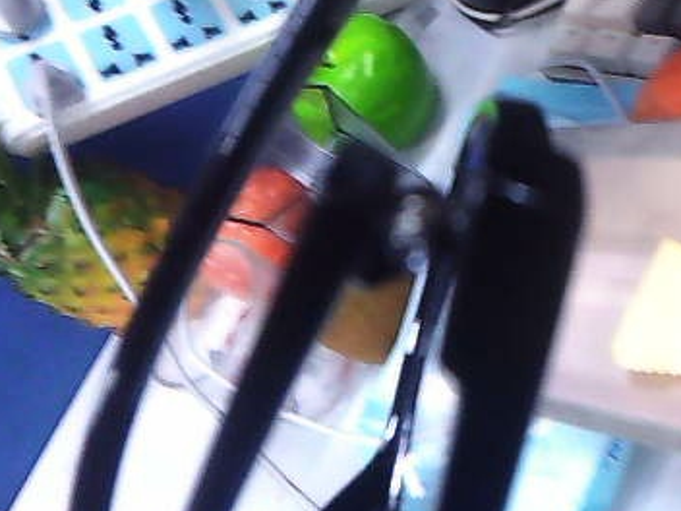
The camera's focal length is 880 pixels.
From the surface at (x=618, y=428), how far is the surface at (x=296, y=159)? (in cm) 28.4
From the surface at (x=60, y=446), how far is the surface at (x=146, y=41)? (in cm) 29.6
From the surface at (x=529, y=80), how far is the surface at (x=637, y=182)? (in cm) 16.4
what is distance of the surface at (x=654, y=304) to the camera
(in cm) 28.1
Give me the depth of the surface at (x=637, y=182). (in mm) 284
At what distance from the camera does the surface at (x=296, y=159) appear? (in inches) 20.5
